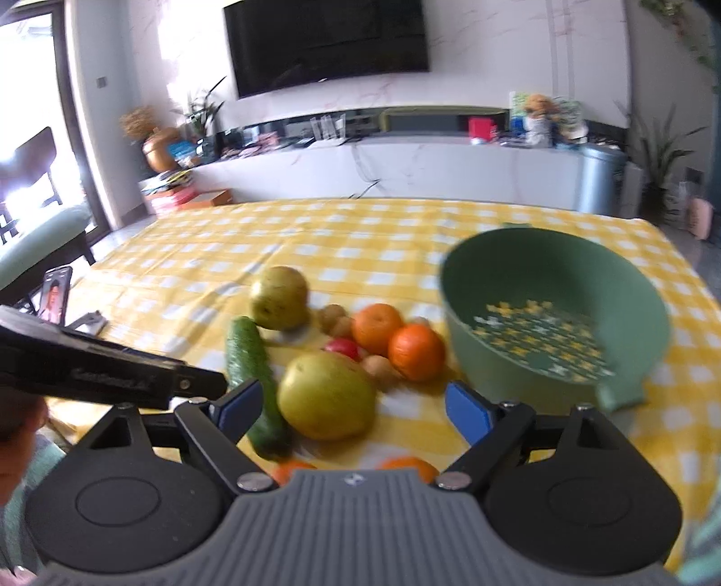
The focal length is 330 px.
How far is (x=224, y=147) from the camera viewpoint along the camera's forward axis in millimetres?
2138

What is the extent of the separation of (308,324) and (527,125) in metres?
1.751

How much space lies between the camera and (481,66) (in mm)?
1387

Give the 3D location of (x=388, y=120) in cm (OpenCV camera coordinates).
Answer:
(18.8, -106.7, 175.5)

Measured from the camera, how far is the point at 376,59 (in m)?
1.460

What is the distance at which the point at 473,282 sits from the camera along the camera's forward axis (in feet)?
0.981

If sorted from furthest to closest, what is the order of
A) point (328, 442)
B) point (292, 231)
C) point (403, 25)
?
point (403, 25)
point (292, 231)
point (328, 442)

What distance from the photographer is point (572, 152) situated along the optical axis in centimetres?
132.9

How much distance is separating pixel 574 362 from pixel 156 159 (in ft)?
8.715

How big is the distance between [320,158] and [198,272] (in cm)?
147.7

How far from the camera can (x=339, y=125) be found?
1777mm

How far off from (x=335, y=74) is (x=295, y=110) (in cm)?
39.0

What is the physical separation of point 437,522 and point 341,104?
2.100 m

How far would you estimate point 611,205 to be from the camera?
1.173 m

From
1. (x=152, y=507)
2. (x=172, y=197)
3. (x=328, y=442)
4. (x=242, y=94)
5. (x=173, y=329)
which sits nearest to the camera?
(x=152, y=507)

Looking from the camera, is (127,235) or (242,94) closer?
(242,94)

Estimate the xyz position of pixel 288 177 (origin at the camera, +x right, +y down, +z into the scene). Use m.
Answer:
(-0.393, -0.741, 1.861)

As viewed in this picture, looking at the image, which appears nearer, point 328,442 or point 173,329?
point 328,442

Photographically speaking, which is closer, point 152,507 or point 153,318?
point 152,507

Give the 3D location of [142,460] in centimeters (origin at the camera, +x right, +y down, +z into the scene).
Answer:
(-4.4, 3.2, 5.4)

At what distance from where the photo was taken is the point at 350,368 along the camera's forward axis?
0.220 meters

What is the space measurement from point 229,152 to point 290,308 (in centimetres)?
220.2

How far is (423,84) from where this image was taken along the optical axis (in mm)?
1550
